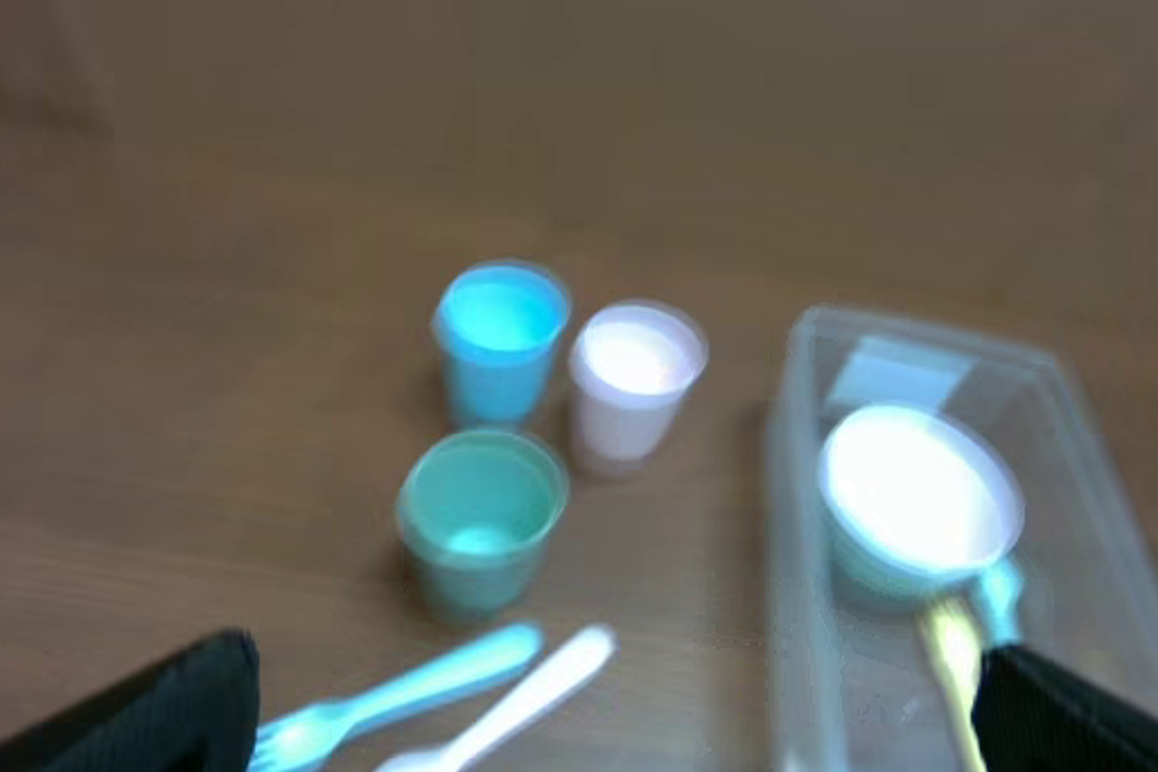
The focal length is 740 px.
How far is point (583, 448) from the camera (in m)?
0.501
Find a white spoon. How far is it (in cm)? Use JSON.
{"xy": [588, 651], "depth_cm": 40.6}
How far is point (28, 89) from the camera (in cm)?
61.7
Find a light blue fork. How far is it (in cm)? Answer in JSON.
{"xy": [296, 741], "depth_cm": 35.0}
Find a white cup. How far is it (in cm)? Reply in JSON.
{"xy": [637, 353], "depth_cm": 48.5}
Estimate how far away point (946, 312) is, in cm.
68.6
